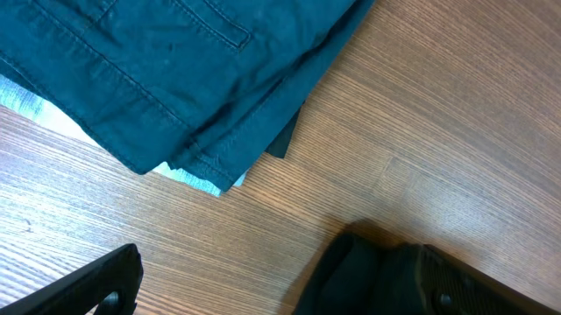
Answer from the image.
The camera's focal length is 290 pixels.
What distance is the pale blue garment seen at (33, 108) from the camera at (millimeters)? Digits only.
204
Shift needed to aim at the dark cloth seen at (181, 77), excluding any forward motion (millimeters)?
56 to the left, then 43 up
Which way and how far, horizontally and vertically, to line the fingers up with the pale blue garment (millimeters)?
179 to the left, then 15 up
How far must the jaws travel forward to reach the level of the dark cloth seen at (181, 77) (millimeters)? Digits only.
94
